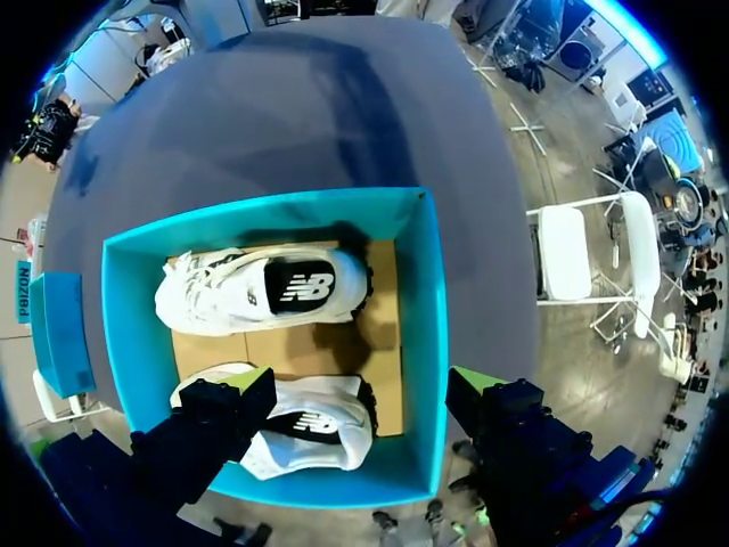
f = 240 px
distance camera to point (326, 353) (cm): 30.0
point (434, 231) depth value (cm): 17.3
Euclidean point (562, 258)–point (196, 316) (cm): 106.1
point (196, 316) depth from viewpoint (cm): 21.0
